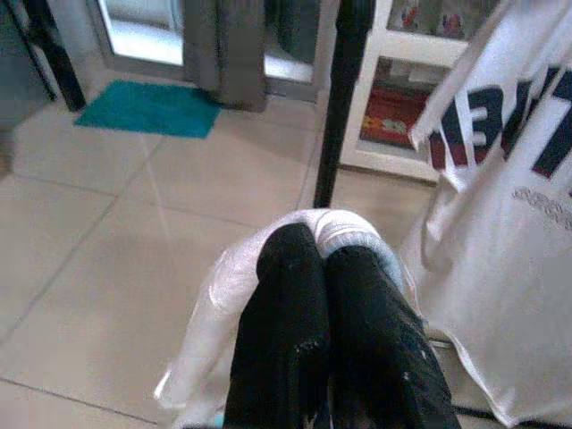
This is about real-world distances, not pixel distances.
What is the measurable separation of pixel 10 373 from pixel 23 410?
0.098 m

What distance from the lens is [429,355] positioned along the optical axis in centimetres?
6.1

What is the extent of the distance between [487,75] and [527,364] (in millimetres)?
388

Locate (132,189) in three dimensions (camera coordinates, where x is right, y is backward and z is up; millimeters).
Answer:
(-514, -1189, 81)

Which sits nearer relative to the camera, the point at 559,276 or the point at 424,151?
the point at 559,276

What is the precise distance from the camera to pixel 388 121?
49.46 inches

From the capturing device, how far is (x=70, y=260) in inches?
39.58

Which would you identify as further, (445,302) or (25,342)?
(25,342)

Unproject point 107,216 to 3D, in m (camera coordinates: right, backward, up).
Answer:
(-0.557, -1.109, -0.010)

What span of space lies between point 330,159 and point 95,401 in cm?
76.5

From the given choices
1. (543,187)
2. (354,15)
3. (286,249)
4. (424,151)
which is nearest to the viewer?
(286,249)

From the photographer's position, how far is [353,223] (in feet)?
0.290

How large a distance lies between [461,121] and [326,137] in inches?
8.03

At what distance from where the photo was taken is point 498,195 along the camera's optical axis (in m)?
0.460

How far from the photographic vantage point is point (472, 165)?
49.5 centimetres

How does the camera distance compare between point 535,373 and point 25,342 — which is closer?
point 535,373

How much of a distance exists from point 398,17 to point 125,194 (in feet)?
3.237

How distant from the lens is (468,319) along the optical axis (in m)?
0.577

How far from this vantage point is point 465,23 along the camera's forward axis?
0.966 metres

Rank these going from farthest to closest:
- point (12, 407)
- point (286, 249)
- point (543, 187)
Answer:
point (12, 407) > point (543, 187) > point (286, 249)

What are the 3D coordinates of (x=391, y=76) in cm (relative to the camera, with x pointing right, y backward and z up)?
(30.2, -105.0, 40.1)

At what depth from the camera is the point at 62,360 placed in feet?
2.747

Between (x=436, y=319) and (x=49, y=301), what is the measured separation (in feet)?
3.041
